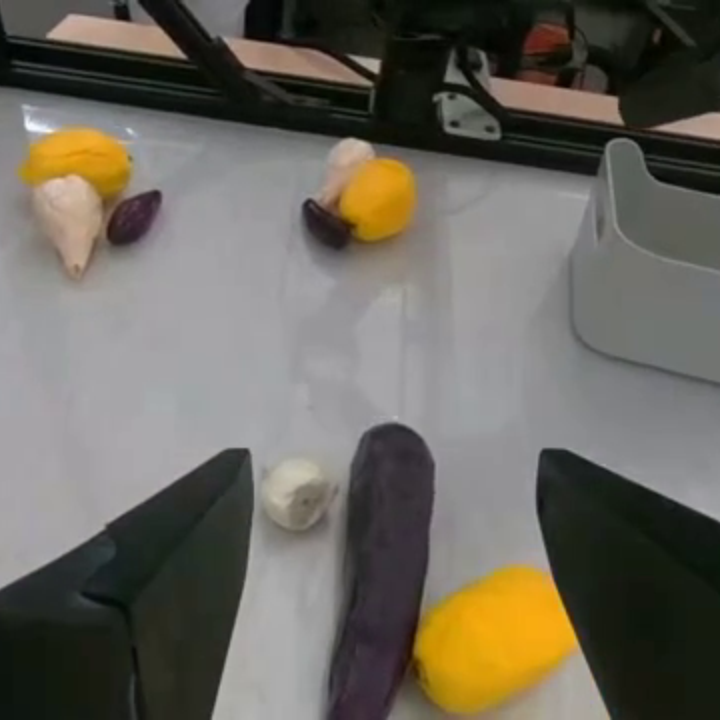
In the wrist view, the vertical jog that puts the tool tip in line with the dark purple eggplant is 10.2 centimeters down.
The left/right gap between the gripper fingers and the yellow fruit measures 4.6 centimeters to the right.
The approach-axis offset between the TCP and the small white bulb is 14.9 centimeters.
